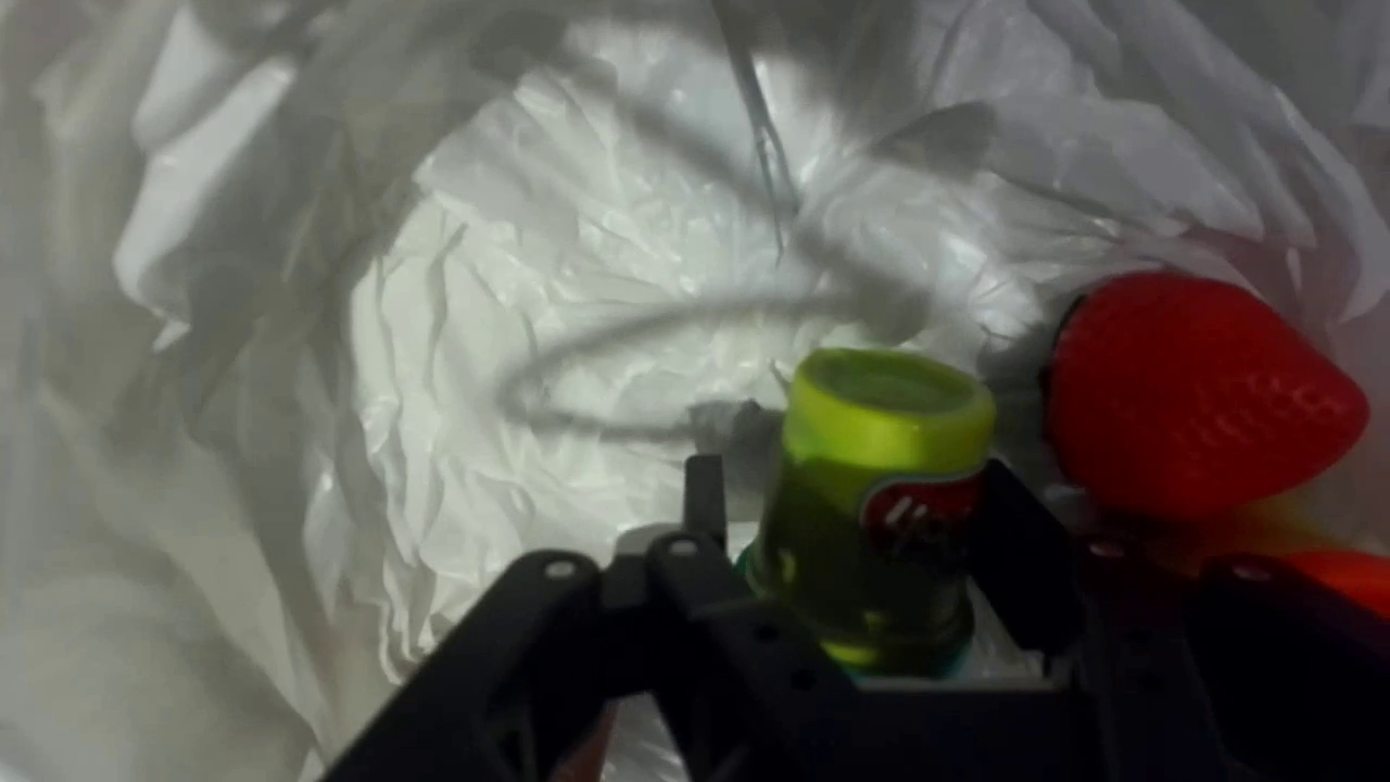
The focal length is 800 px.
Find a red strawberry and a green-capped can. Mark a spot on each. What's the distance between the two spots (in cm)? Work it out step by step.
Red strawberry: at (1195, 396), depth ~ 12.8 cm
Green-capped can: at (847, 520), depth ~ 13.3 cm
Gap across the image ~ 5.9 cm
Depth gap = 13.3 - 12.8 = 0.5 cm
Straight-line distance = sqrt(gap across the image**2 + depth gap**2) = sqrt(5.9**2 + 0.5**2) = 5.9 cm
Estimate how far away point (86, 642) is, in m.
0.147
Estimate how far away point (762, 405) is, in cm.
17.2
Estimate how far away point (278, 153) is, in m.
0.148
